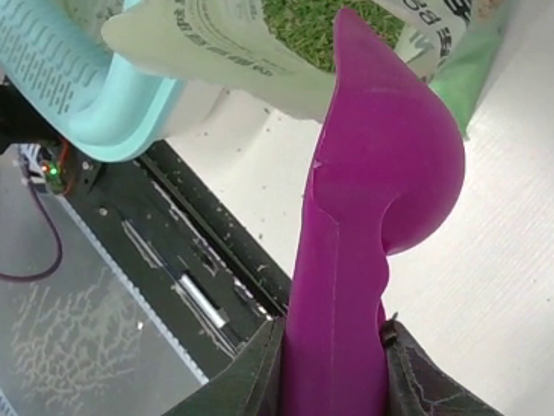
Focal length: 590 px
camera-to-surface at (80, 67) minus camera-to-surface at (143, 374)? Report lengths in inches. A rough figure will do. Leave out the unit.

-6

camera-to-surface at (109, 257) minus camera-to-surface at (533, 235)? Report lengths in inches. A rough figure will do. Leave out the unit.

11

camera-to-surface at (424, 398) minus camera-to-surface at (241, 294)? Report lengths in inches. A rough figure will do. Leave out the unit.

-19

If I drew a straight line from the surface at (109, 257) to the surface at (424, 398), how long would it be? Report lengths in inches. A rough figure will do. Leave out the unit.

25

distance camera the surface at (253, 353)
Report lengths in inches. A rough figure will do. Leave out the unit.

5

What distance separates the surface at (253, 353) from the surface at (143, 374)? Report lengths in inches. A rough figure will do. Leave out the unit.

24

